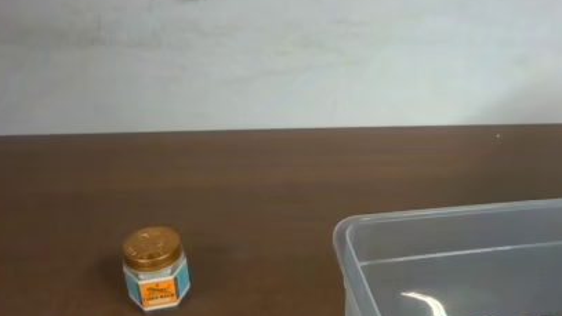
camera range to the spot at pixel (4, 213)	17.4 inches.
closer to camera (the spot at pixel (51, 71) vs the spot at pixel (0, 244))	The spot at pixel (0, 244).
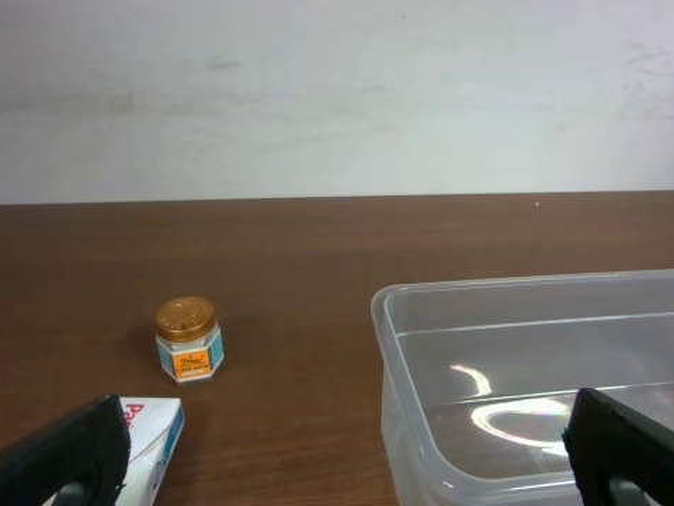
camera range to the spot at pixel (357, 163)	24.2 inches.
closer to camera (the spot at pixel (186, 234) vs the spot at pixel (311, 383))	The spot at pixel (311, 383).
